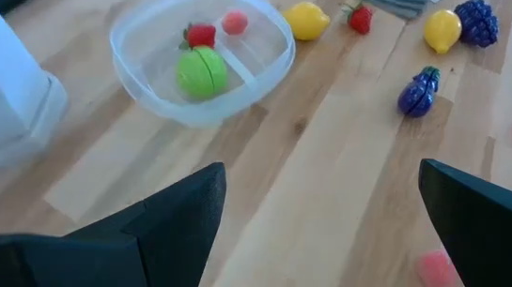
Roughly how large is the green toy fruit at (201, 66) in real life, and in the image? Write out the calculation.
Physical span ≈ 5.3 cm
Opposite edges: (201, 47), (201, 98)
Apparent span = 98 - 47 = 51 px
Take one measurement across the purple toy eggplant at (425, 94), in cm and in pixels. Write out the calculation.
Physical span ≈ 3.0 cm
Opposite edges: (411, 83), (433, 101)
Apparent span = √((433 - 411)² + (101 - 83)²) = 28 px
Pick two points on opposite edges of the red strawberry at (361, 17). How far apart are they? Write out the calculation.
Physical span ≈ 2.9 cm
Opposite edges: (355, 29), (367, 8)
Apparent span = √((367 - 355)² + (29 - 8)²) = 24 px
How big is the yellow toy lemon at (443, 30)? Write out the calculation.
Physical span ≈ 4.4 cm
Opposite edges: (430, 17), (455, 42)
Apparent span = √((455 - 430)² + (42 - 17)²) = 35 px
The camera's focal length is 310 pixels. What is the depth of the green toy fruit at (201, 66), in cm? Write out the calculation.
Distance = focal length × physical span / apparent span = 310 × 5.3 / 51 = 32.2 cm
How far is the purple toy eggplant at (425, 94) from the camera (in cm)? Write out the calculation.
Distance = focal length × physical span / apparent span = 310 × 3.0 / 28 = 33.2 cm
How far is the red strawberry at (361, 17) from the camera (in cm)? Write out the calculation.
Distance = focal length × physical span / apparent span = 310 × 2.9 / 24 = 37.5 cm
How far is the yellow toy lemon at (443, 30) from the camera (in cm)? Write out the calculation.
Distance = focal length × physical span / apparent span = 310 × 4.4 / 35 = 39.0 cm
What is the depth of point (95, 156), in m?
0.295
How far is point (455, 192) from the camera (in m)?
0.085
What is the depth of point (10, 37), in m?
0.259
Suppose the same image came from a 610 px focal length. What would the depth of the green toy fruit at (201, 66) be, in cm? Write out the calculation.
Distance = focal length × physical span / apparent span = 610 × 5.3 / 51 = 63.4 cm
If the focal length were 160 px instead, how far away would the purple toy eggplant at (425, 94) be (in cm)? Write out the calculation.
Distance = focal length × physical span / apparent span = 160 × 3.0 / 28 = 17.1 cm
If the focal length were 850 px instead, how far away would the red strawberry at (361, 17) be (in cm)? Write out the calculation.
Distance = focal length × physical span / apparent span = 850 × 2.9 / 24 = 102.7 cm
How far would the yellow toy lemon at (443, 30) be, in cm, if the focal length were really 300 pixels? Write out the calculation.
Distance = focal length × physical span / apparent span = 300 × 4.4 / 35 = 37.7 cm
